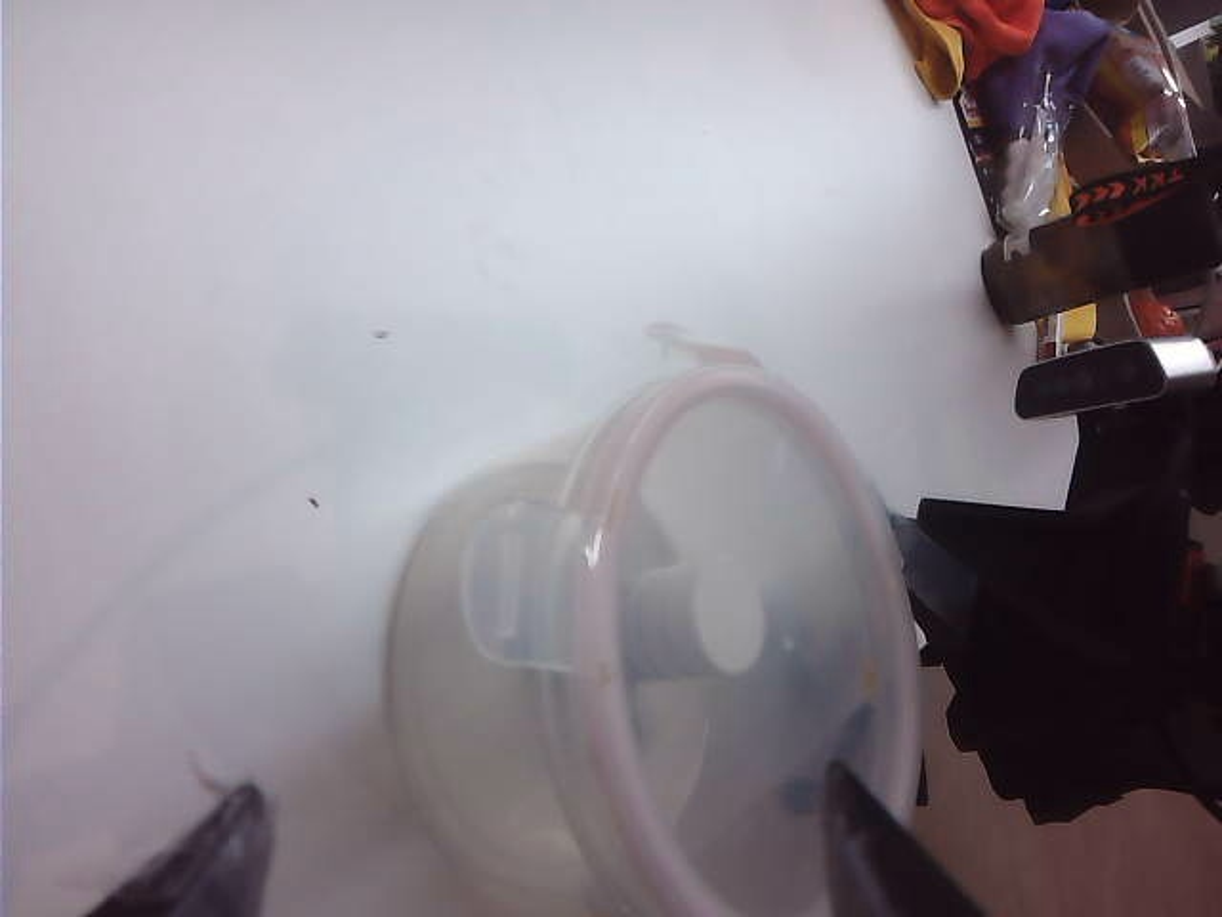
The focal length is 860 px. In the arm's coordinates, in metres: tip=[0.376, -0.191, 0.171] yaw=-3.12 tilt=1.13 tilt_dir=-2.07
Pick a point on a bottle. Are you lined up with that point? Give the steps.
Bottle: pixel (707, 619)
Spot straight below the gripper: (103, 808)
Error right in the image ≈ 0.119 m
Error up in the image ≈ 0.051 m
Image right, in the arm's axes = (cos(yaw), sin(yaw)) = (cos(-3.12), sin(-3.12)) = (-1.000, -0.022)
Image up, in the arm's axes = (-sin(yaw), cos(yaw)) = (0.022, -1.000)
Move = error right * image right + error up * image up = 0.119 * (-1.000, -0.022) + 0.051 * (0.022, -1.000) = (-0.118, -0.054) m
Goal = tip + move = (0.376, -0.191) + (-0.118, -0.054) = (0.258, -0.245) m
Length of the move = sqrt((-0.118)^2 + (-0.054)^2) = 0.130 m
Lined up (within 0.02 m)? 0.130 >= 0.02, so no
